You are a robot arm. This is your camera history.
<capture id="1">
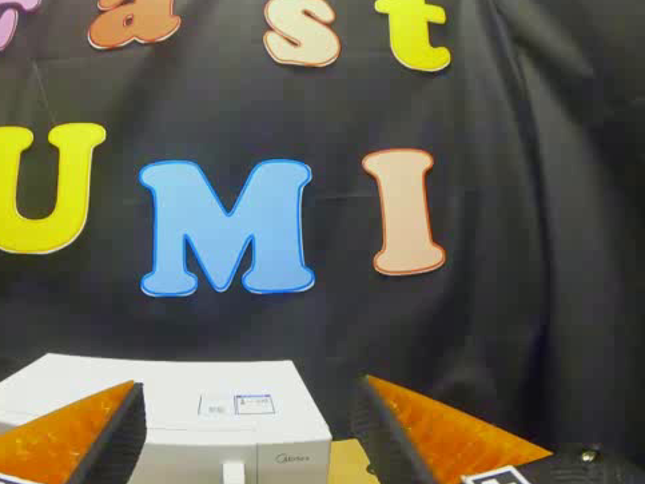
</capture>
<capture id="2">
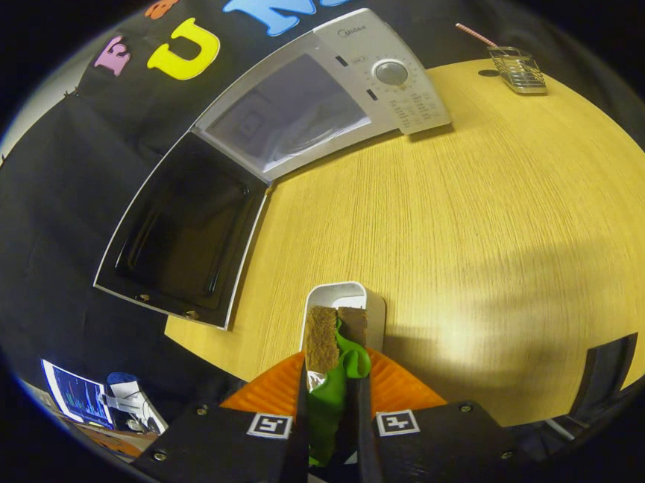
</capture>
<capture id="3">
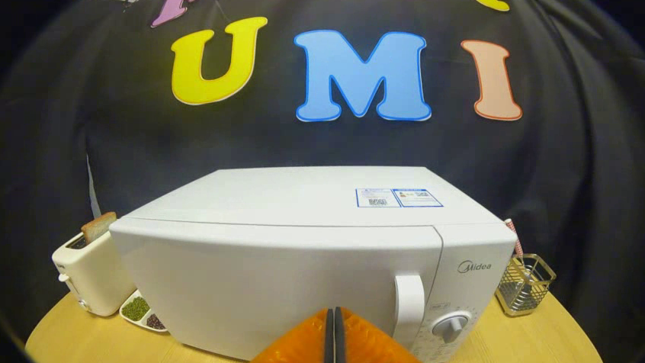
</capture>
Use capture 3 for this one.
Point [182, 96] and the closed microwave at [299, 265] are 71 centimeters apart.
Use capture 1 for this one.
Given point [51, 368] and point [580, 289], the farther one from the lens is point [580, 289].
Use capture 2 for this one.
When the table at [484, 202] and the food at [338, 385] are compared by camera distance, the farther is the table.
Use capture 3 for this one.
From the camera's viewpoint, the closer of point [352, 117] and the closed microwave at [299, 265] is the closed microwave at [299, 265].
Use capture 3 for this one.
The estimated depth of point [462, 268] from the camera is 16 centimeters.
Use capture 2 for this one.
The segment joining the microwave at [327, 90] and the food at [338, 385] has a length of 41 centimeters.
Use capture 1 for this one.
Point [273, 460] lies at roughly 37 centimeters from the camera.
